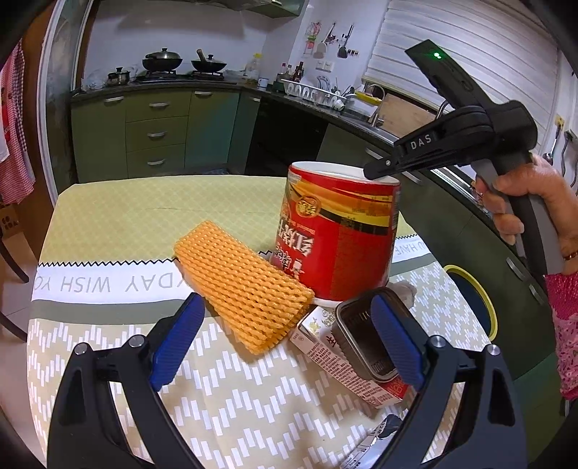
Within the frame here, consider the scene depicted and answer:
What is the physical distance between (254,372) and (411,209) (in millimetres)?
917

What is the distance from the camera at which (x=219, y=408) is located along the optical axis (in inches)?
4.97

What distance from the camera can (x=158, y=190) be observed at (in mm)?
273

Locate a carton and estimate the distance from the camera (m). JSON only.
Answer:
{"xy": [343, 364], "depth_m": 0.159}

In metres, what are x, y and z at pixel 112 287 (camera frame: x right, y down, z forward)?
(-0.175, 0.051, 0.168)

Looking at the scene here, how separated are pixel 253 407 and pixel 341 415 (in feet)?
0.248

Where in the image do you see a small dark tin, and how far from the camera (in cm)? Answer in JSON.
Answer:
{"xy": [361, 339], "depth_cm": 14.3}

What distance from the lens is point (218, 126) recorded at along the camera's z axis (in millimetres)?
1522

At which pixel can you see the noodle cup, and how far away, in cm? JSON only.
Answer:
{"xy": [338, 231], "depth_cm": 17.3}

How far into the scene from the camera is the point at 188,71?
1.375 meters

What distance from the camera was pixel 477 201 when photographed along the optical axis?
27.01 inches

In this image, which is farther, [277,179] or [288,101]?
[288,101]

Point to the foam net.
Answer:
(242, 285)

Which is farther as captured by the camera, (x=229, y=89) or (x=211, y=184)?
(x=229, y=89)

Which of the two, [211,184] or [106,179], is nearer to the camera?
[211,184]

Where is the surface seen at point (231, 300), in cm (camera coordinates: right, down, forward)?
(-4.9, 5.5, 18.4)

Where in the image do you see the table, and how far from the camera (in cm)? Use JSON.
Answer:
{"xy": [119, 217], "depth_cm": 22.4}

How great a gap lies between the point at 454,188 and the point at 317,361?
854 mm

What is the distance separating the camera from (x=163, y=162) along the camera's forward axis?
1.419m

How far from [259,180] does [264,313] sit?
23.5cm

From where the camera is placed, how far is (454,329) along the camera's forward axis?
0.242 meters

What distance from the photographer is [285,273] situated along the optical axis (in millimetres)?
205
